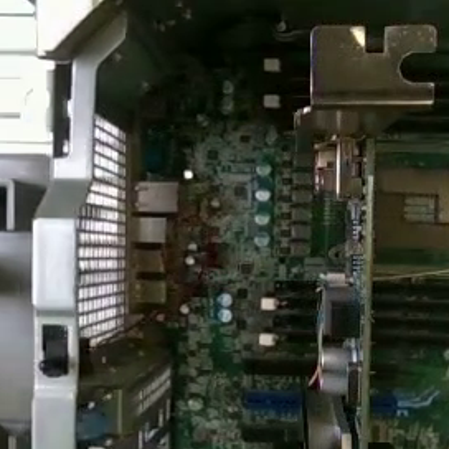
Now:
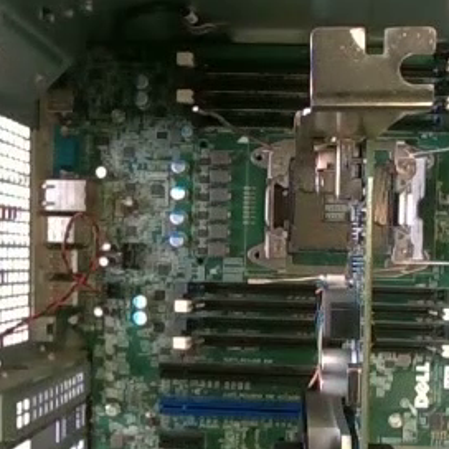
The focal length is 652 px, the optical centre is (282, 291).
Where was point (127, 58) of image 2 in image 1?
[215, 64]
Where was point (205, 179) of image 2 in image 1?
[288, 181]
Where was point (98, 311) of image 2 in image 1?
[184, 308]
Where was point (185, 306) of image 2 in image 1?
[272, 304]
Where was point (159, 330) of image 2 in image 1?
[241, 328]
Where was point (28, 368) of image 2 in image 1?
[127, 364]
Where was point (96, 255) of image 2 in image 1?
[181, 254]
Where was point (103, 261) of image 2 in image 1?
[189, 260]
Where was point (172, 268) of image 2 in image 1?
[254, 267]
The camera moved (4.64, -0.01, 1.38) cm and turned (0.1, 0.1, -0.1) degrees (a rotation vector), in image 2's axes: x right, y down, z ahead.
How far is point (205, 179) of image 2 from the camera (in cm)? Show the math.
Match in image 1: (288, 181)
Lens distortion: small
Without the rotation = (288, 181) rotated by (-0.1, -0.1, 0.1) degrees = (287, 182)
Parallax in x = 287 - 205 = 82 px
Pixels from centre = 287 - 282 = 5 px
Depth = (focal length * move right - pixels from centre * move ahead) / parallax = (652 * 4.64 - 5 * 1.38) / 82 = (3025.28 - 6.9) / 82 = 3018.38 / 82 = 36.8 cm
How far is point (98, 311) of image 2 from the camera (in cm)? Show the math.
Match in image 1: (184, 308)
Lens distortion: small
Without the rotation = (184, 308) rotated by (-0.1, -0.1, 0.1) degrees = (183, 309)
Parallax in x = 183 - 98 = 85 px
Pixels from centre = 183 - 282 = -99 px
Depth = (focal length * move right - pixels from centre * move ahead) / parallax = (652 * 4.64 - (-99) * 1.38) / 85 = (3025.28 - (-136.62)) / 85 = 3161.9 / 85 = 37.2 cm
